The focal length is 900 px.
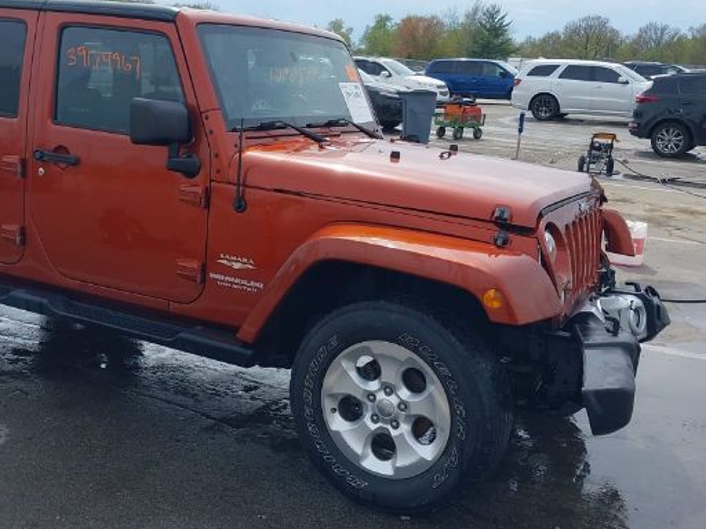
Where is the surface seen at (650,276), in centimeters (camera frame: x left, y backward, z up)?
(-271, -861, -11)

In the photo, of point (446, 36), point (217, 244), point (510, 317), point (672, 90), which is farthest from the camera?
point (446, 36)

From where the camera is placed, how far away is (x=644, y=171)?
54.6ft

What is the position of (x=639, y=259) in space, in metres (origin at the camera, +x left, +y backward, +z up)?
(-2.63, -8.68, 0.05)

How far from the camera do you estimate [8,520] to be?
3.53 metres

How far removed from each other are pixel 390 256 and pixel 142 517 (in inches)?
57.9

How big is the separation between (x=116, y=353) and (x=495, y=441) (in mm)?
2891

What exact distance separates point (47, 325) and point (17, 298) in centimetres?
147

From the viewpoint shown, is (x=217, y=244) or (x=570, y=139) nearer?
(x=217, y=244)

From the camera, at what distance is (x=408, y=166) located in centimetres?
403

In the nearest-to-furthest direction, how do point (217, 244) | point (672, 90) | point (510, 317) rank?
point (510, 317) < point (217, 244) < point (672, 90)

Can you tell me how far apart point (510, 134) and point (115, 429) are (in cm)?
1957

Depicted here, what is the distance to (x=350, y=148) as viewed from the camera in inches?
174

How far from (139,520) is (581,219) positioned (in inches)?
95.4

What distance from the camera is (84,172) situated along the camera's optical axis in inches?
171

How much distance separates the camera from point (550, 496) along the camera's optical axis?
13.7 ft

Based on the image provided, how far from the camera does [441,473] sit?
3.64 meters

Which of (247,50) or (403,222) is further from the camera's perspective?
(247,50)

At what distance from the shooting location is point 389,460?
3872mm

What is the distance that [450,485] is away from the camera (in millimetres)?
3632

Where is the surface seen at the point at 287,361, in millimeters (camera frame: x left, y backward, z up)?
(307, -4225, -454)

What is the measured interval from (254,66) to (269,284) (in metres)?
1.19

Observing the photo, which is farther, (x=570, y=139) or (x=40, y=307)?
(x=570, y=139)
